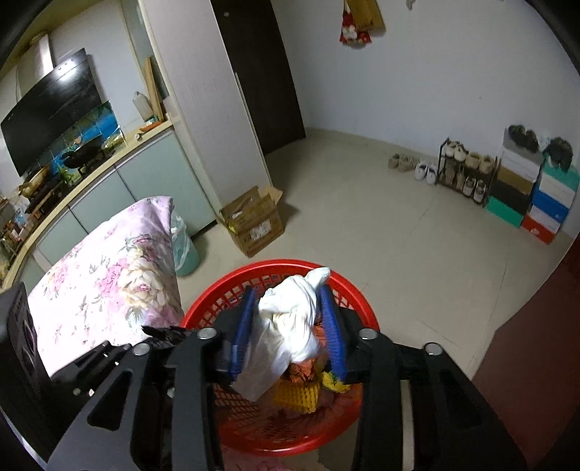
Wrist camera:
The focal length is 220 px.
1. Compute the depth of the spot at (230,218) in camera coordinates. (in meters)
1.124 meters
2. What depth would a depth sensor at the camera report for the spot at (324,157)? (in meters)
1.830 meters
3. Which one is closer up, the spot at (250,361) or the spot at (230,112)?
The spot at (250,361)
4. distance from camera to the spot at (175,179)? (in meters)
1.140 meters
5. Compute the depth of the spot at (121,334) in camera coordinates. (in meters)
0.193 meters
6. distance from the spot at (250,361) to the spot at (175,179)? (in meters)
1.283 meters
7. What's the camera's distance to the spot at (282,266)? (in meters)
0.246 meters
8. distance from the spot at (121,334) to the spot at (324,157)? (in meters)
1.897 meters
